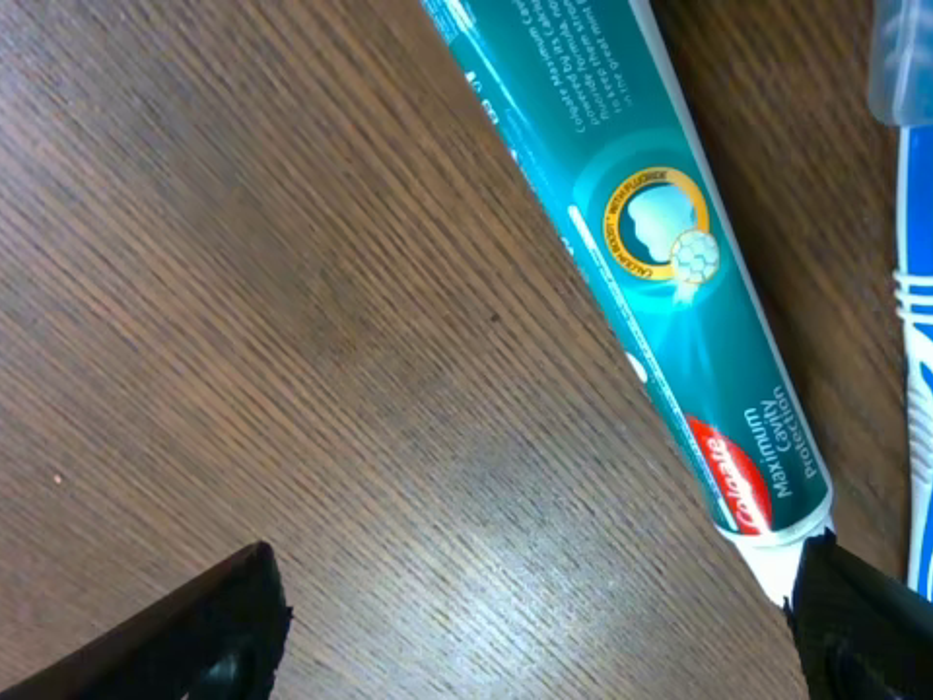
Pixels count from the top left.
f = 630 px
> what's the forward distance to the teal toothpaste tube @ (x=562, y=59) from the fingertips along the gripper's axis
20 mm.
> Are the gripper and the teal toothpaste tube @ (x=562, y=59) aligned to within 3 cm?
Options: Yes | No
No
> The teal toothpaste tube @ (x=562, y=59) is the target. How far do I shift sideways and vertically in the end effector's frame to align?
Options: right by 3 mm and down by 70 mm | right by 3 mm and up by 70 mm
right by 3 mm and up by 70 mm
